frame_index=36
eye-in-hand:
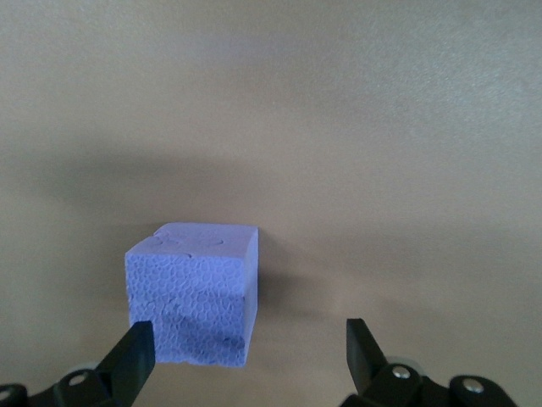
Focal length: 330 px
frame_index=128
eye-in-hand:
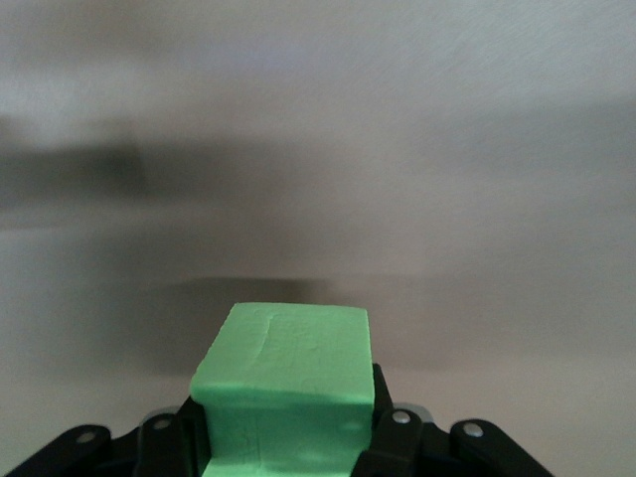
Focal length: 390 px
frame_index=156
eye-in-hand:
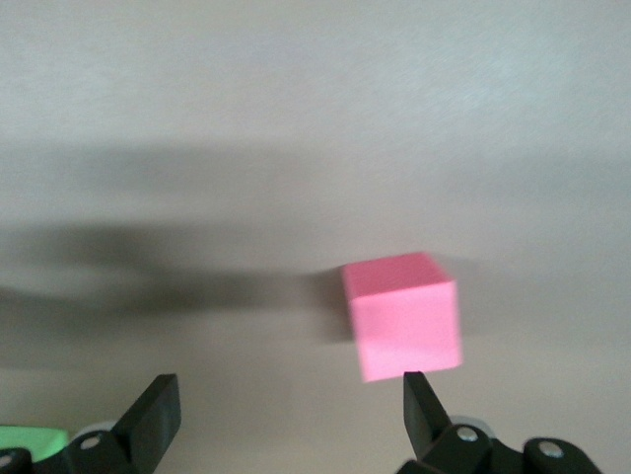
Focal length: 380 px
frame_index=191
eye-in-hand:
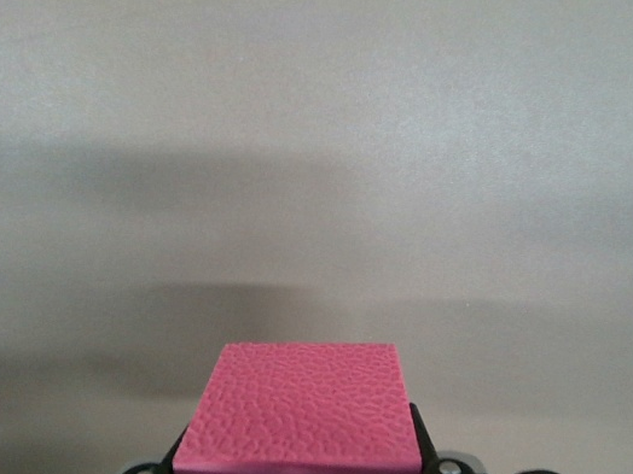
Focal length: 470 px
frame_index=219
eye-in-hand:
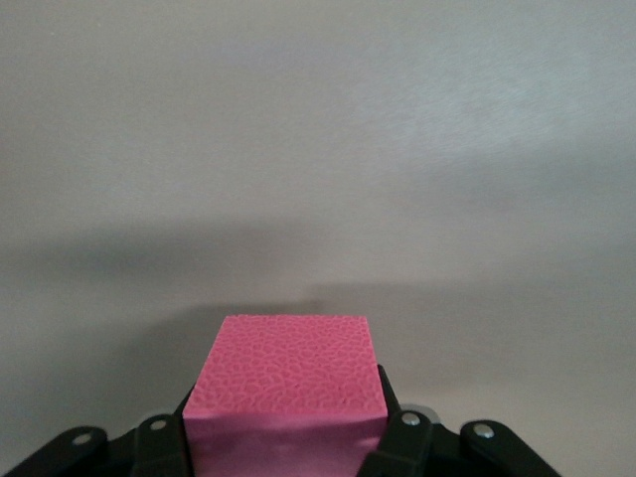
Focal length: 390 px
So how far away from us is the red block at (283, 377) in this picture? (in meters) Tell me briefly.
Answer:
The depth at the red block at (283, 377) is 0.126 meters.
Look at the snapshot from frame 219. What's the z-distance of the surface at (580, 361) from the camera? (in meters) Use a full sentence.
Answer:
The z-distance from the camera to the surface at (580, 361) is 0.234 meters.
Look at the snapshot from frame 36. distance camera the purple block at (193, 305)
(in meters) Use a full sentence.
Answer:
Looking through the camera, the purple block at (193, 305) is about 0.151 meters away.
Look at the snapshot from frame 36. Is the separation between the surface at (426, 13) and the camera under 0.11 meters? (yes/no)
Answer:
No
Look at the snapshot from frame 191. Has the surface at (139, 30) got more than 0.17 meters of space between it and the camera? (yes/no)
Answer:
Yes
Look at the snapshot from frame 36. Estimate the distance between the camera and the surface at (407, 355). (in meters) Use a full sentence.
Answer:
The camera is separated from the surface at (407, 355) by 0.218 meters.
